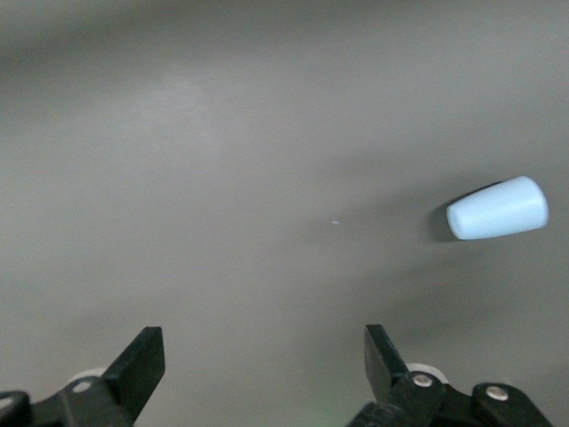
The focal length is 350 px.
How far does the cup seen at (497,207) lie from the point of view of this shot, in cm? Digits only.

46.7

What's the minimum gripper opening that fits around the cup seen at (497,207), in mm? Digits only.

70

